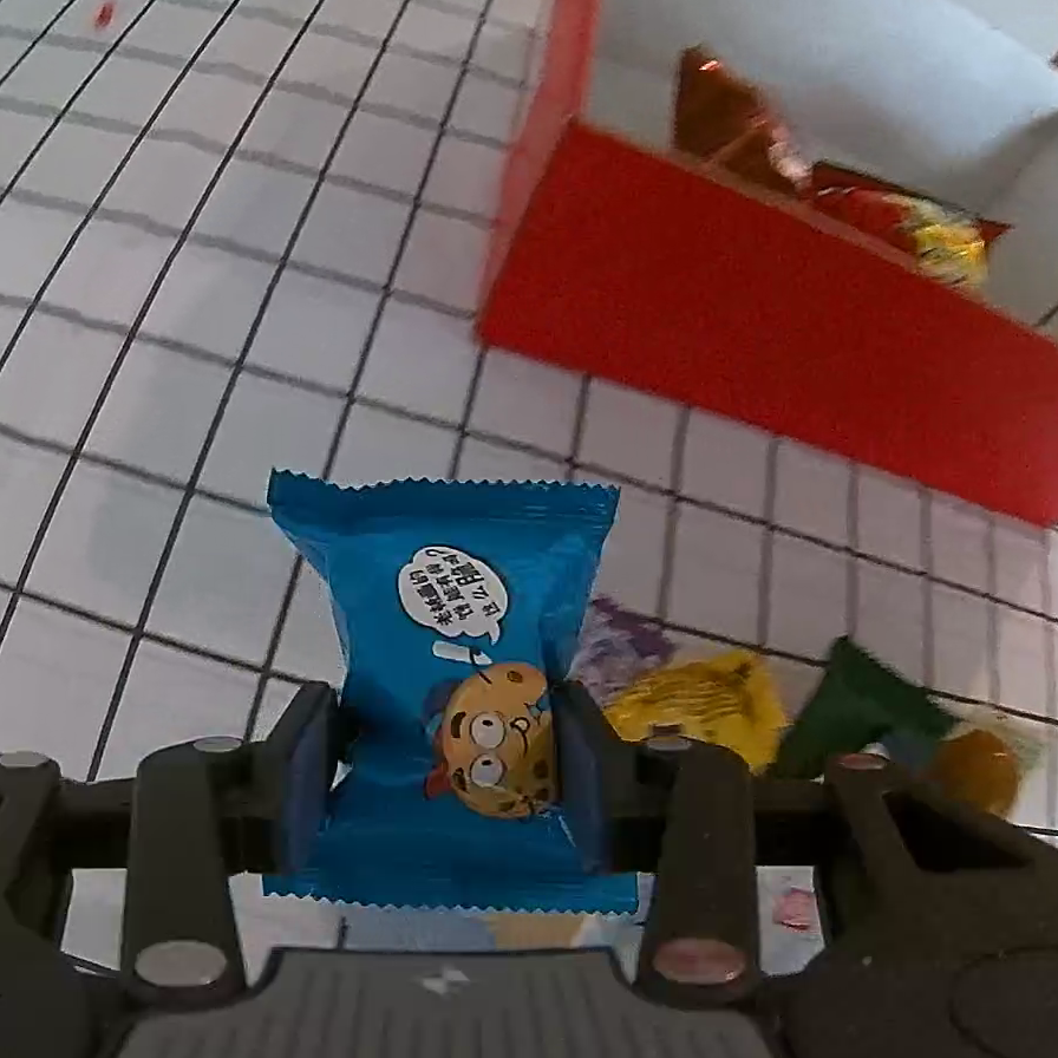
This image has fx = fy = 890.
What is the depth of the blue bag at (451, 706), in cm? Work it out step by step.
Actual span ≈ 7.0 cm
Edges: (450, 482), (452, 905)
Apparent span = √((452 − 450)² + (905 − 482)²) = 423 px
Depth = focal length × actual span ÷ apparent span = 890 × 7.0 ÷ 423 = 14.7 cm
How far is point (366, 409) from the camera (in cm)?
28.7
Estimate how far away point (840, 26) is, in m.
0.353
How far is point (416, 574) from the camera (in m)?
0.141
